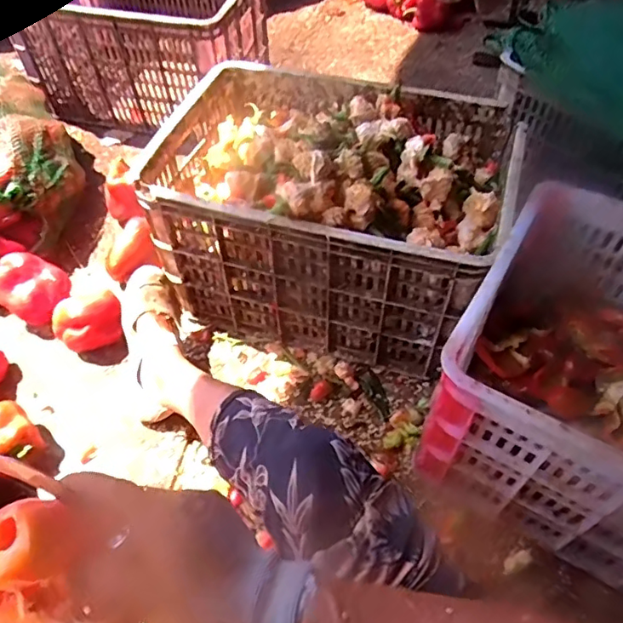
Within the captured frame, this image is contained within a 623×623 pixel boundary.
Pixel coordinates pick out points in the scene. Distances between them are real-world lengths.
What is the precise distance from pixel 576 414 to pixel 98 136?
119.6 centimetres

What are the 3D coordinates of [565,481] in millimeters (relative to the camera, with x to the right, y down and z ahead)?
(279, 187, 602)

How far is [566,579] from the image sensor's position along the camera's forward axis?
71.4cm

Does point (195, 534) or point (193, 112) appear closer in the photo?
point (195, 534)

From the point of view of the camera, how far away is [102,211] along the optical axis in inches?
45.69

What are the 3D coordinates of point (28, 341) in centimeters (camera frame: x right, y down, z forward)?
(-48.5, 5.2, 94.0)

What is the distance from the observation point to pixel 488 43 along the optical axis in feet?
3.592

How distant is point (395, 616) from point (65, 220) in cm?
100.1

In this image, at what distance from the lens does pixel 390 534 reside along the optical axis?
0.439m

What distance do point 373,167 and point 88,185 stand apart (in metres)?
0.734

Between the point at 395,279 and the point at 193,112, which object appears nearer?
the point at 395,279

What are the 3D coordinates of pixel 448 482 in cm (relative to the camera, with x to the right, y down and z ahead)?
(19.0, 23.8, 75.9)

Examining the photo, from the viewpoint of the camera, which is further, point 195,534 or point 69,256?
point 69,256

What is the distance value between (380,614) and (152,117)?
123.6 cm

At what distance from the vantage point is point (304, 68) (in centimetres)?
149.5

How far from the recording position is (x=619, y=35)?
85.1 cm

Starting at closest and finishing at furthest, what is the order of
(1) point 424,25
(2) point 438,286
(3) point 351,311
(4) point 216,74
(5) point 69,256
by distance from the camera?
(2) point 438,286
(3) point 351,311
(4) point 216,74
(5) point 69,256
(1) point 424,25

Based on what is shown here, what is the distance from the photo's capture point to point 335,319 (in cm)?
84.2

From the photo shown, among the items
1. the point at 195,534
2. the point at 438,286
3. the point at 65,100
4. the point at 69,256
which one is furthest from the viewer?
the point at 65,100

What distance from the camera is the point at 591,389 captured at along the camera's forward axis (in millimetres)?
694

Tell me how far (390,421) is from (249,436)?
330 mm

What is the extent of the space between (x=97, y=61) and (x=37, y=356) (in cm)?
68.1

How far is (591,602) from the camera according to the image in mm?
706
